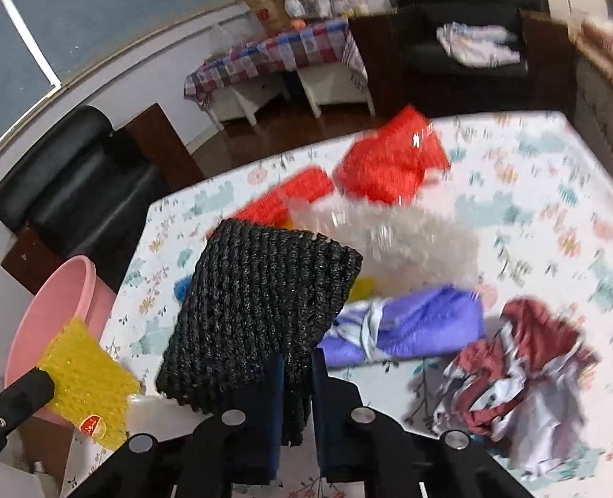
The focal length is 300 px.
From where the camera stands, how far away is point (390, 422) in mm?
69

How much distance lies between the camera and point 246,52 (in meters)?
1.409

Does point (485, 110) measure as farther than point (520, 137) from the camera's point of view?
Yes

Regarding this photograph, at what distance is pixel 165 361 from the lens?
0.404ft

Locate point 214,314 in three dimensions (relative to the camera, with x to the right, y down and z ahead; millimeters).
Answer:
(-40, 28, 125)

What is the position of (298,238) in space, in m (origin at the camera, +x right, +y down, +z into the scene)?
(-0.003, -0.005, 0.130)

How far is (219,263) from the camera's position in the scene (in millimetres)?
134

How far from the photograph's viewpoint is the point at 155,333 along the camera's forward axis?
22.4 cm

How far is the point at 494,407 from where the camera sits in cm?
8.9

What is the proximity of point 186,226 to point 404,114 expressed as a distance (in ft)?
0.796

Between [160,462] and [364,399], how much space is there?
111 millimetres

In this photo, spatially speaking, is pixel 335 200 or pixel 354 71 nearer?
pixel 335 200

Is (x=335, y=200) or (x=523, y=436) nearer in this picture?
(x=523, y=436)

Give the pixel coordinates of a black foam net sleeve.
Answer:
(252, 319)

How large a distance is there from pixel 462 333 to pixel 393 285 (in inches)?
1.76

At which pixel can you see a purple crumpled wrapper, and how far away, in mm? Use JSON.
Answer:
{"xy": [419, 323], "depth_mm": 138}

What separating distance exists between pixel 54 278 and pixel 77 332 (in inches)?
12.02

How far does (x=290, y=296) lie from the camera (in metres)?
0.121

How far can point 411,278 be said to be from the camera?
148 mm
